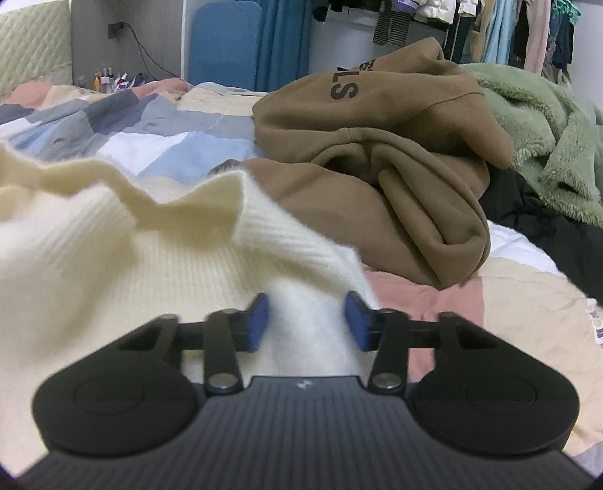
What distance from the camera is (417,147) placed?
258 millimetres

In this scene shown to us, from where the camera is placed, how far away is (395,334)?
7.9cm

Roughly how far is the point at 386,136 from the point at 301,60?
203.2 centimetres

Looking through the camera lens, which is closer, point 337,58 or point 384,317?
point 384,317

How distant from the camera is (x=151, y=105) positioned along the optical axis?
0.525 meters

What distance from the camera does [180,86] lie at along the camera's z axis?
0.659 m

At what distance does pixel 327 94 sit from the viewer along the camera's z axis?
36.1cm

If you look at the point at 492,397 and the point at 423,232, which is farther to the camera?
the point at 423,232

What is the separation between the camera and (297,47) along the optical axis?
1.791 meters

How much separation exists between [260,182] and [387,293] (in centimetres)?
16.1

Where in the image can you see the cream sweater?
(113,256)

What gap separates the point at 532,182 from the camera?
320 millimetres

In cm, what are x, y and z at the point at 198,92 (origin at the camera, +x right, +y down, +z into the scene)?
(-29.4, -39.1, 65.6)

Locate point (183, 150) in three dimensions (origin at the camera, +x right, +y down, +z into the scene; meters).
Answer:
(-0.185, -0.127, 0.381)

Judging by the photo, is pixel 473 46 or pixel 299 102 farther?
pixel 473 46

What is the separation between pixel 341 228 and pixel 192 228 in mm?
136

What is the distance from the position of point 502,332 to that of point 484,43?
146.0 cm

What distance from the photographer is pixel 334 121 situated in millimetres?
336
